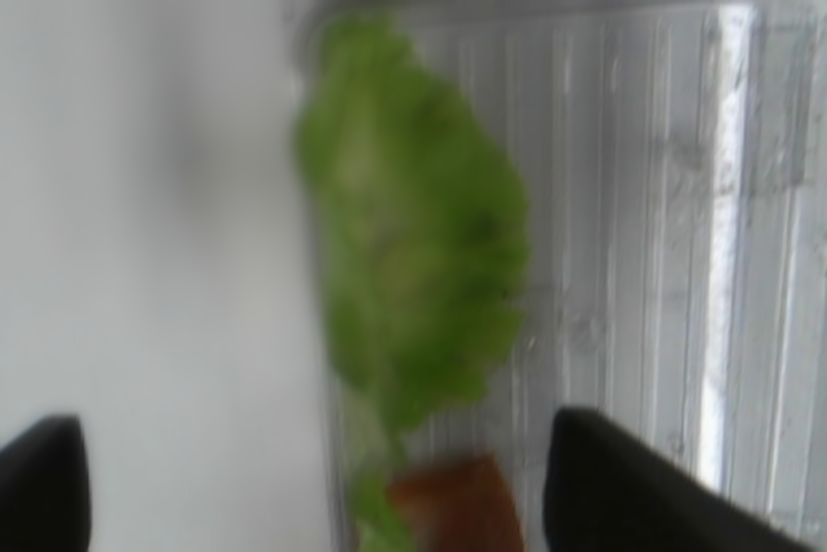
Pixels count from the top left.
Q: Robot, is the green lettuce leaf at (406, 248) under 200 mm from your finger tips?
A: Yes.
